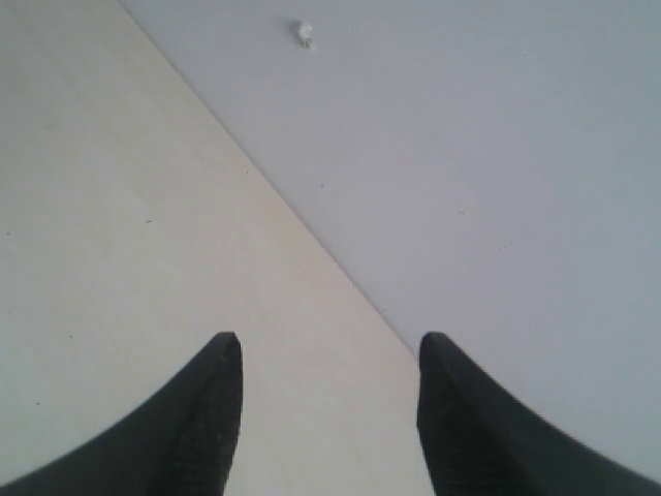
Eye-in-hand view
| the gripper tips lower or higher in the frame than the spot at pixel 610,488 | higher |
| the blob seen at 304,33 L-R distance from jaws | left 0.6 inches |
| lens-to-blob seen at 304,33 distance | 14.8 inches |
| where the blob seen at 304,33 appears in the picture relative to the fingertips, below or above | above |
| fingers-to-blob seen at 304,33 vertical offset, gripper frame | up 2.9 inches |
